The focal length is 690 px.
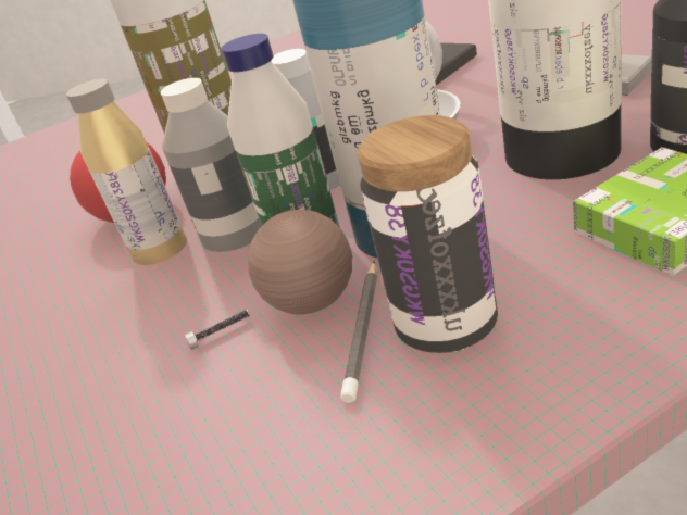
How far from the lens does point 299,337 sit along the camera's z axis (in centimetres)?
43.2

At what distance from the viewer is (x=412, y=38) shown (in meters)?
0.403

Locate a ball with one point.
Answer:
[300,262]

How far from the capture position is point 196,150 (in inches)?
19.33

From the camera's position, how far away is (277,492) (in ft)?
1.108

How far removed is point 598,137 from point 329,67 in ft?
0.698

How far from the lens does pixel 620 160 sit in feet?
1.700

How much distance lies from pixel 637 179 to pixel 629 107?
0.168m

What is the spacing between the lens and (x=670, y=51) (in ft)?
1.513

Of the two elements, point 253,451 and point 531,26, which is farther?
point 531,26

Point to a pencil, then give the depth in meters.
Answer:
(359,338), 0.406 meters

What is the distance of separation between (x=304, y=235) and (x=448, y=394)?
0.126m

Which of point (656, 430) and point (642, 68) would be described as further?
point (642, 68)

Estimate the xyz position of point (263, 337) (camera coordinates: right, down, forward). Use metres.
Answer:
(-0.051, 0.051, 0.440)

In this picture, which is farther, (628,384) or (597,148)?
(597,148)

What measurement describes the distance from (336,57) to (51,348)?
11.09 inches

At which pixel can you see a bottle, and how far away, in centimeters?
(273, 134), 43.1 centimeters

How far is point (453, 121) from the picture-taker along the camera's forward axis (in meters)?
0.349

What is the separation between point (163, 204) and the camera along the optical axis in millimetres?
535

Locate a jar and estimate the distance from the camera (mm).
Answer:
(429, 231), 338 mm

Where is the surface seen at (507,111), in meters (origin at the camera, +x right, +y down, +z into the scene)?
(0.122, -0.109, 0.514)
